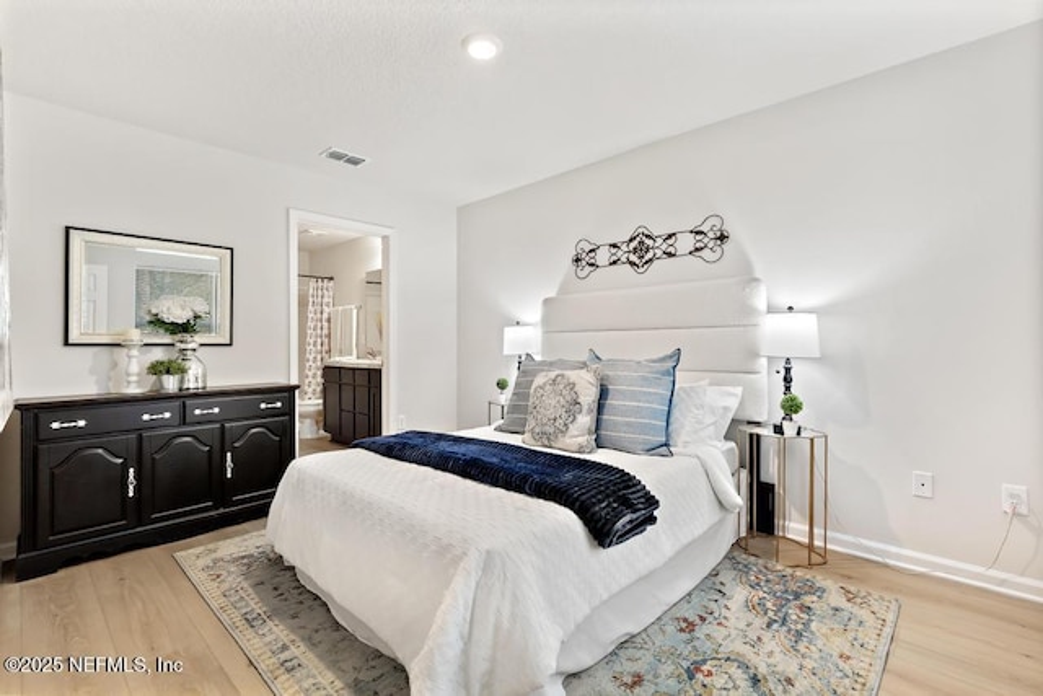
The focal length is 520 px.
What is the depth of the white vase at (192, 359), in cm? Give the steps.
Opposite edges: (187, 334), (195, 390)
Real size ≈ 35.8 cm
Apparent size = √((195 − 187)² + (390 − 334)²) = 57 px
Depth = focal length × real size / apparent size = 520 × 35.8 / 57 = 326.6 cm
